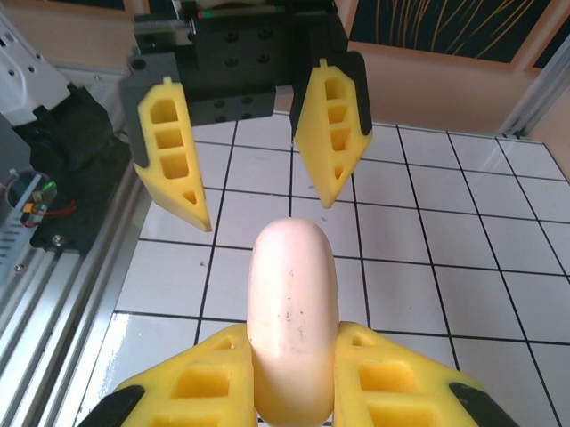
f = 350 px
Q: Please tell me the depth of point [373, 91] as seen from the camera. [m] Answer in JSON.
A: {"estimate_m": 0.702}
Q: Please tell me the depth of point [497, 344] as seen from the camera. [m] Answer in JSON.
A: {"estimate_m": 0.425}
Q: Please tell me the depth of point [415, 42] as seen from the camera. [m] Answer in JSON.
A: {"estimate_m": 0.627}
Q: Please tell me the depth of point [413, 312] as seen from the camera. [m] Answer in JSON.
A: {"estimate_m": 0.439}
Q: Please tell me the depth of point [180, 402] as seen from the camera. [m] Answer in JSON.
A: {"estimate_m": 0.059}
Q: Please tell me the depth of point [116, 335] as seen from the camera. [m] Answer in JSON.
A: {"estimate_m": 0.382}
